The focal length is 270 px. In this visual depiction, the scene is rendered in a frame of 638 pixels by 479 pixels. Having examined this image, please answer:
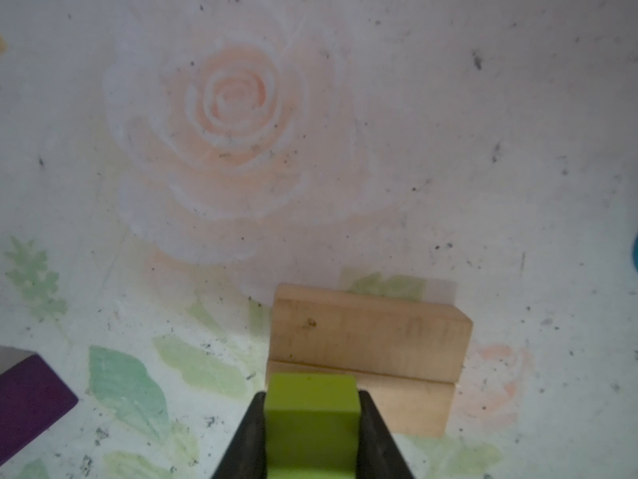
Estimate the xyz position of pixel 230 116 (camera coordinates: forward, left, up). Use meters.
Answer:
(0.101, 0.033, 0.042)

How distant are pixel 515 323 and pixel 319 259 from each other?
0.09 meters

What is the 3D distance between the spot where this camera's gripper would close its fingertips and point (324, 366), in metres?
0.01

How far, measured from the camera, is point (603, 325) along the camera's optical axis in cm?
11.5

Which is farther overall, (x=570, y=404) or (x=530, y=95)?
(x=570, y=404)

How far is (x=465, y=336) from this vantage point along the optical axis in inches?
3.96

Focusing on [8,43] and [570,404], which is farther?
[570,404]

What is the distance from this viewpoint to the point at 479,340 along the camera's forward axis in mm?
116

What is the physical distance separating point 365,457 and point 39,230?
0.15 meters

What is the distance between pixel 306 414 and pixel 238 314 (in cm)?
5.2

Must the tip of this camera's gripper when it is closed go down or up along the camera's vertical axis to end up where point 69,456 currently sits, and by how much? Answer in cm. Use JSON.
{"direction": "down", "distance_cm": 4.7}

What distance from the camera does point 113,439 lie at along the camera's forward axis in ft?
0.41

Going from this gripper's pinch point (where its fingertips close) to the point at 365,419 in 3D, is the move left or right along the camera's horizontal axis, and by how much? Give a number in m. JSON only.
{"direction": "right", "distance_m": 0.017}

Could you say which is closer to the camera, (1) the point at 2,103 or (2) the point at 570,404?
(1) the point at 2,103

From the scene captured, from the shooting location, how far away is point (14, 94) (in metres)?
0.10

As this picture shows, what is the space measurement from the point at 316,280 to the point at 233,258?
0.115 ft

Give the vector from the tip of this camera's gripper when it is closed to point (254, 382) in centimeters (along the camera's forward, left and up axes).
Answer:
(2.8, 2.6, -0.6)

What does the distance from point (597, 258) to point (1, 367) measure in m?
0.26

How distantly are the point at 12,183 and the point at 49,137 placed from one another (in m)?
0.02

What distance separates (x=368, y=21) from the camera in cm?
9.7

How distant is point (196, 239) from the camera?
0.357 feet

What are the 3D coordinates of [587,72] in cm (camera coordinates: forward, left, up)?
(10.0, -9.3, 5.4)

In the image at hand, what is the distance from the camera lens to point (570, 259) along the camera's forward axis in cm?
11.1

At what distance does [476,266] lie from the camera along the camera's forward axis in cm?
11.1

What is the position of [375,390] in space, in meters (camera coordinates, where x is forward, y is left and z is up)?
(0.104, -0.022, -0.056)
